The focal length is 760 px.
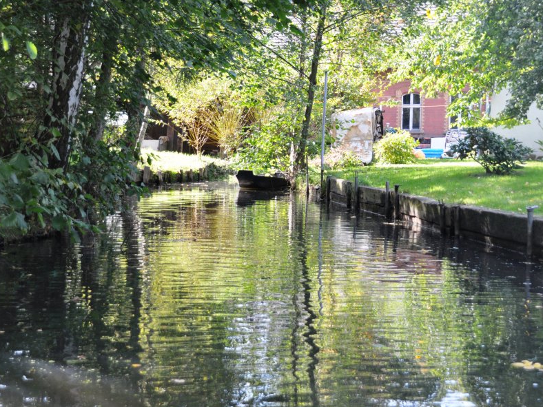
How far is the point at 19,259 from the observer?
420 inches

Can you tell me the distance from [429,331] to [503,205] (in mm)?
7596

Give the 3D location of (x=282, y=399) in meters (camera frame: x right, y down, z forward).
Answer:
(0.07, 1.27, 4.96)

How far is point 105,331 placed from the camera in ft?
21.9

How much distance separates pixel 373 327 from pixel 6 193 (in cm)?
344

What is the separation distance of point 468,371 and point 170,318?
9.40 feet

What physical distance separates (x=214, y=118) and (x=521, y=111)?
2291 centimetres

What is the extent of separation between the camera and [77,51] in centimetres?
997

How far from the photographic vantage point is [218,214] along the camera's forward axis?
1867 cm

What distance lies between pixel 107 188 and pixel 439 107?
40217 mm

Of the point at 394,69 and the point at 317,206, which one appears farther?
the point at 394,69

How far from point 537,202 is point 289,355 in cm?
902

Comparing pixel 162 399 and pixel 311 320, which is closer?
pixel 162 399

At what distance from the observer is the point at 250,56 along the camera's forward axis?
15.3 m

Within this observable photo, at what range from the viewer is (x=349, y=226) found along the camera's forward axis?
16.7 meters

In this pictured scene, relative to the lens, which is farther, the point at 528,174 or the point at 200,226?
the point at 528,174

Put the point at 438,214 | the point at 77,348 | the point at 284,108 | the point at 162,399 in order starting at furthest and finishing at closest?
the point at 284,108 > the point at 438,214 > the point at 77,348 > the point at 162,399

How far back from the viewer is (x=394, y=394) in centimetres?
507

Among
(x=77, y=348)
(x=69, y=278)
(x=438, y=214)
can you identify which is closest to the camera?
(x=77, y=348)

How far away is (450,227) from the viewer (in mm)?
14692

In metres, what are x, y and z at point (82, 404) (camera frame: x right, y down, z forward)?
(-1.19, 1.27, 4.78)

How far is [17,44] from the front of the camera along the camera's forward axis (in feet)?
27.7

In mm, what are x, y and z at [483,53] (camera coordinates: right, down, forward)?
(7493, -5317, 27166)
